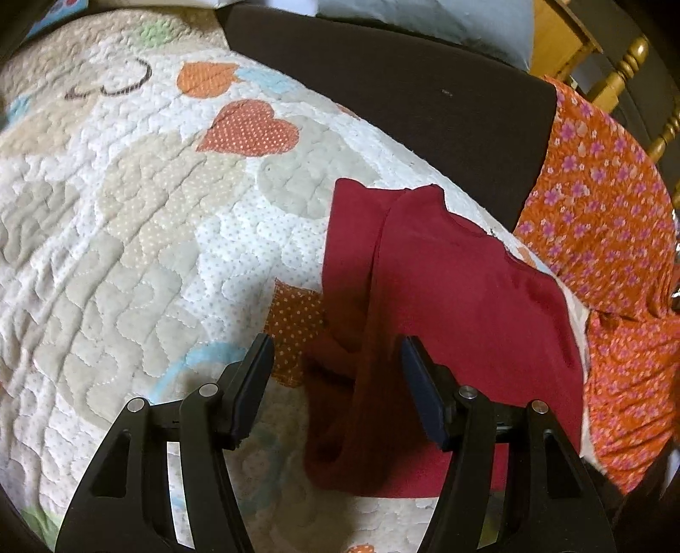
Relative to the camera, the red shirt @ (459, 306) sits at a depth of 16.1 centimetres.
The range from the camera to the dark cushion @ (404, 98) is 30.8 centimetres.
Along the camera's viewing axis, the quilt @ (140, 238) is 12.2 centimetres out.
